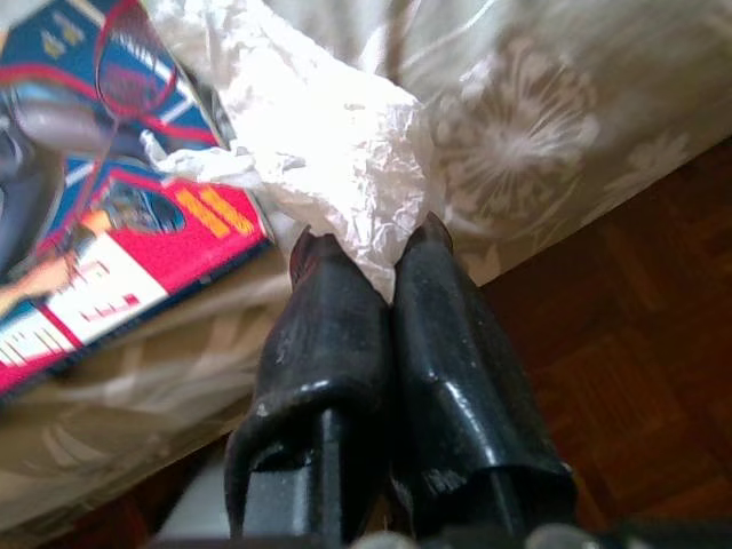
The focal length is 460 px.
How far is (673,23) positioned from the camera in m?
0.214

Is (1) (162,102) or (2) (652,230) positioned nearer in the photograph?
(1) (162,102)

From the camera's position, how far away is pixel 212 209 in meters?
0.198

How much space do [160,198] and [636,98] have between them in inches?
9.17

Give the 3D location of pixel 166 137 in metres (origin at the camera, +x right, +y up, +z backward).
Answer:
(-0.085, 0.056, -0.198)

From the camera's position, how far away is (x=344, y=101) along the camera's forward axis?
3.30 inches

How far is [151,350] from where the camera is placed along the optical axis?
217 mm

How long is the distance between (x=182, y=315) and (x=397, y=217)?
0.554 ft

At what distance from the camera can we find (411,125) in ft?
0.267

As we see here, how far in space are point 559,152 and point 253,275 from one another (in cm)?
16.1

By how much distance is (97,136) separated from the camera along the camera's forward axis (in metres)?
0.201

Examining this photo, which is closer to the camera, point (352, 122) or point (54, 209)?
point (352, 122)

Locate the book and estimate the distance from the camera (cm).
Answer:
(92,216), 19.9 cm

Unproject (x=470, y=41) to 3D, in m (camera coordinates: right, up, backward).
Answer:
(0.048, 0.102, -0.207)

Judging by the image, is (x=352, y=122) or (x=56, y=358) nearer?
(x=352, y=122)

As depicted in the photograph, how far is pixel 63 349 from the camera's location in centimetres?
20.5

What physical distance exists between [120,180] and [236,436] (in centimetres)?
17.1

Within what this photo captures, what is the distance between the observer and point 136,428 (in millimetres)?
243
